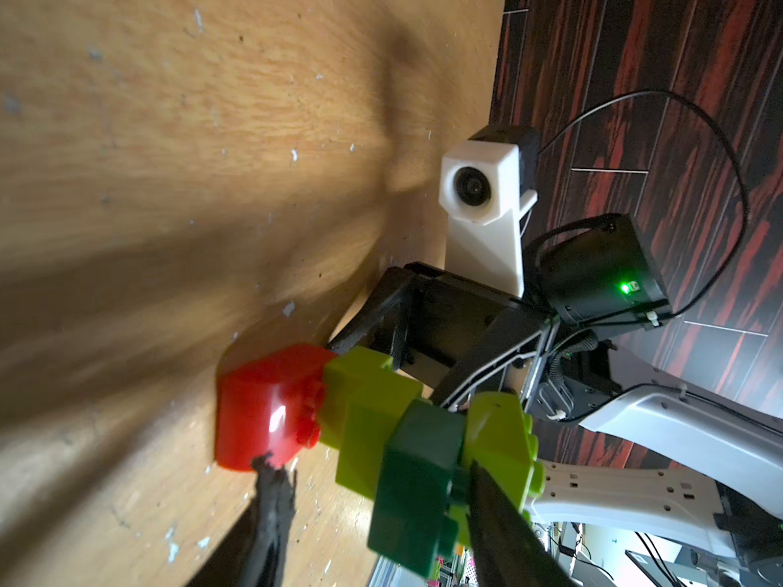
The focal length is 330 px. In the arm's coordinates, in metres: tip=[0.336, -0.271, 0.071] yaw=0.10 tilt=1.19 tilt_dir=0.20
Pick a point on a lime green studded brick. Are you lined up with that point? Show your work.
Lime green studded brick: at (369, 396)
Spot straight below the gripper: (260, 442)
Offset right in the image ≈ 0.024 m
Offset up in the image ≈ 0.009 m
Image right, in the arm's axes = (cos(yaw), sin(yaw)) = (cos(0.10), sin(0.10)) = (0.995, 0.100)
Image up, in the arm's axes = (-sin(yaw), cos(yaw)) = (-0.100, 0.995)
Move = offset right × image right + offset up × image up = 0.024 × (0.995, 0.100) + 0.009 × (-0.100, 0.995) = (0.023, 0.011) m
Goal = tip + move = (0.336, -0.271) + (0.023, 0.011) = (0.359, -0.260) m
Length of the move = √(0.023² + 0.011²) = 0.025 m
Lined up (within 0.02 m)? 0.025 ≥ 0.02, so no
